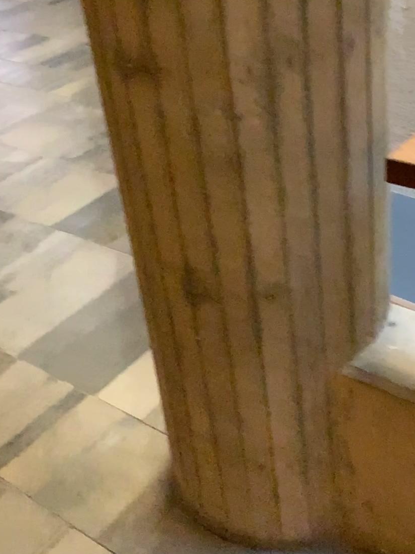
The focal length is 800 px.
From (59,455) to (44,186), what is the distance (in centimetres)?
164

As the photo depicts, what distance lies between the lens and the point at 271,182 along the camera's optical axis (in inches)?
52.1

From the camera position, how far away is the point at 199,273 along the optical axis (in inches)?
56.8

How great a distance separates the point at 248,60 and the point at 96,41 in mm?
286

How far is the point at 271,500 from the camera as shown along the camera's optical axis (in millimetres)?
1758

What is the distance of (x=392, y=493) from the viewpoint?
5.50ft

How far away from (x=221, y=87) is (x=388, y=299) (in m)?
0.68

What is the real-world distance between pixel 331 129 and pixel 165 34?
317mm

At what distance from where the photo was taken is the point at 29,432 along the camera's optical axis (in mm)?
2214

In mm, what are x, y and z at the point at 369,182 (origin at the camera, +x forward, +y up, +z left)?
(1432, 170, -291)

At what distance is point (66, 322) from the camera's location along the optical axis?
2.61 meters

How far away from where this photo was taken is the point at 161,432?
2112mm

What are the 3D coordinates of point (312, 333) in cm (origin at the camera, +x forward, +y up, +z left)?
(151, -11, -20)

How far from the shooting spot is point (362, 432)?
164 centimetres

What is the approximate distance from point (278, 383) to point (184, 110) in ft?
1.92

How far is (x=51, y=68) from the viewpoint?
191 inches

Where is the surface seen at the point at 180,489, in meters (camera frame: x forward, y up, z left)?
(1.89, -0.48, 0.06)
